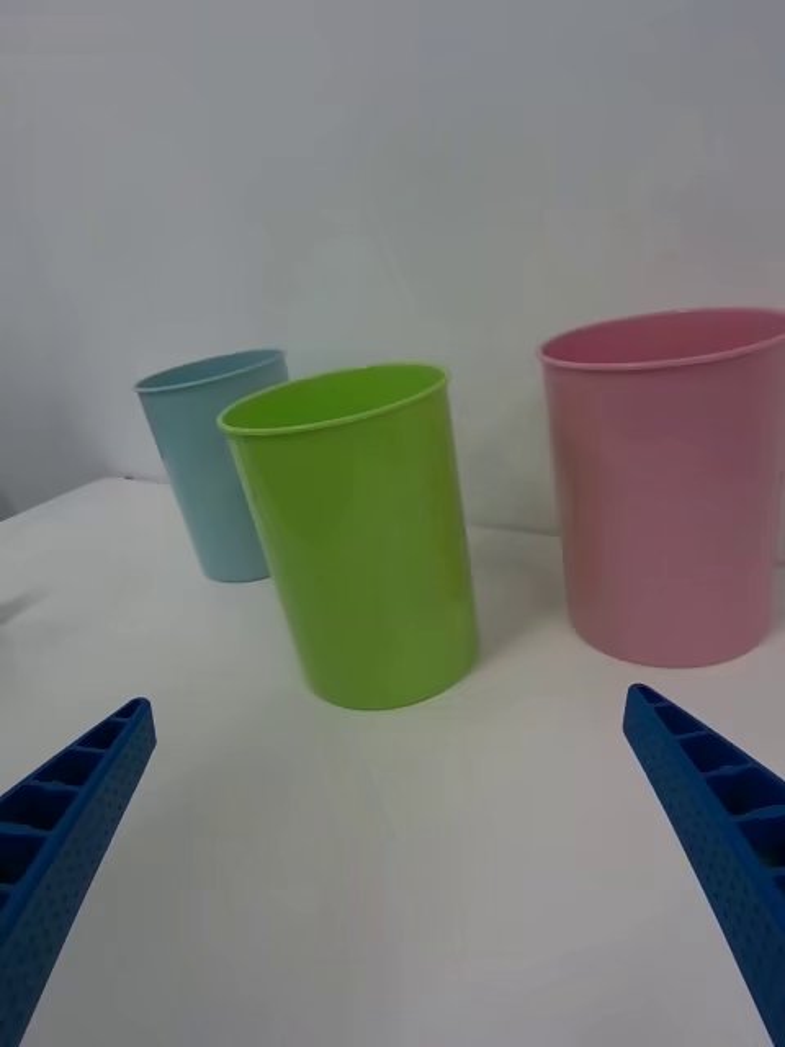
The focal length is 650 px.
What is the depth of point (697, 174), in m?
0.420
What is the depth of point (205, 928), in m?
0.348
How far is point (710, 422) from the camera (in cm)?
34.9
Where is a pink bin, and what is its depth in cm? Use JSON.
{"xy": [671, 483], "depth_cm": 37.1}
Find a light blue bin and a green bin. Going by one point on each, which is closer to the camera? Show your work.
Light blue bin: at (213, 463), depth ≈ 62.5 cm
Green bin: at (365, 534), depth ≈ 40.4 cm
Depths: 40.4 < 62.5
Closer to the camera: green bin
